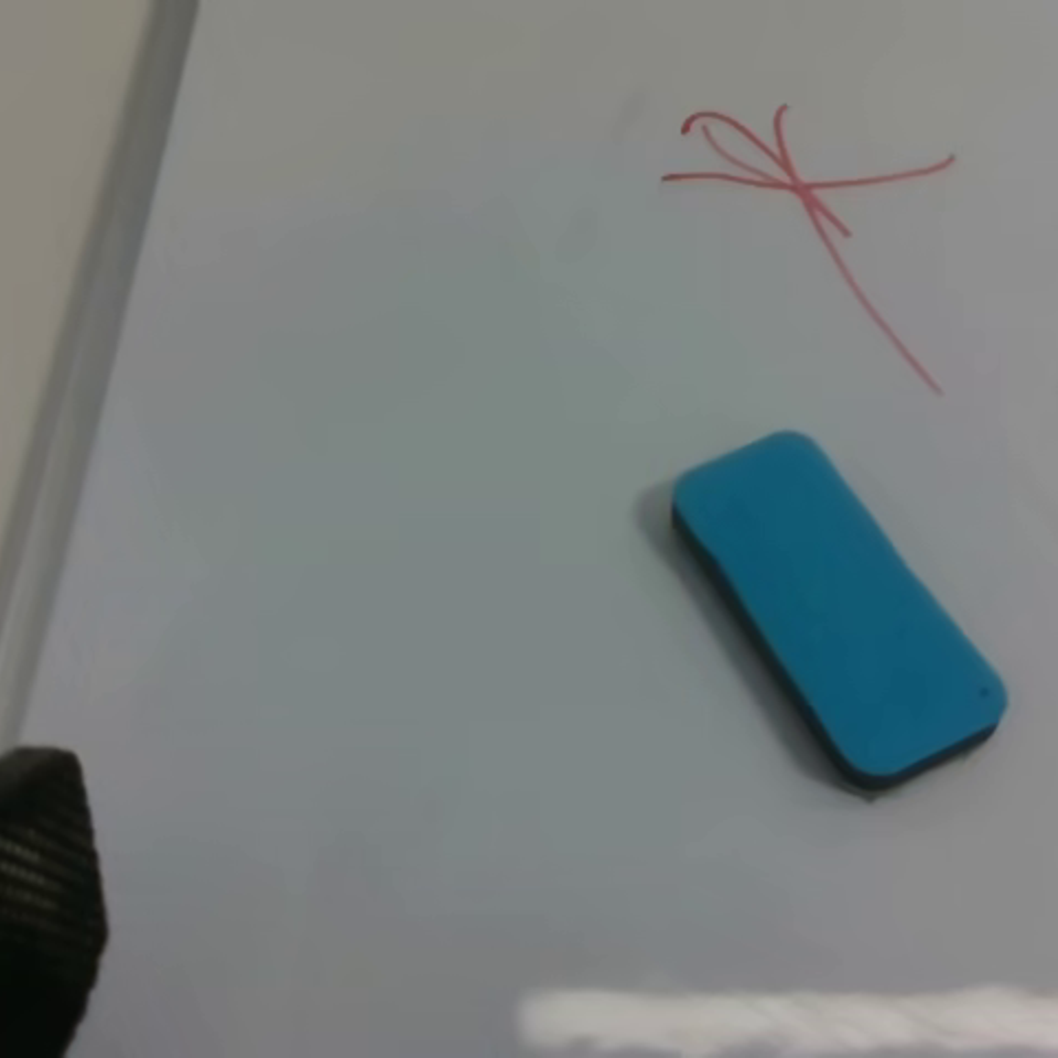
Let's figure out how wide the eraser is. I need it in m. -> 0.048
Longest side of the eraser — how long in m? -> 0.104
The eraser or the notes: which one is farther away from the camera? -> notes
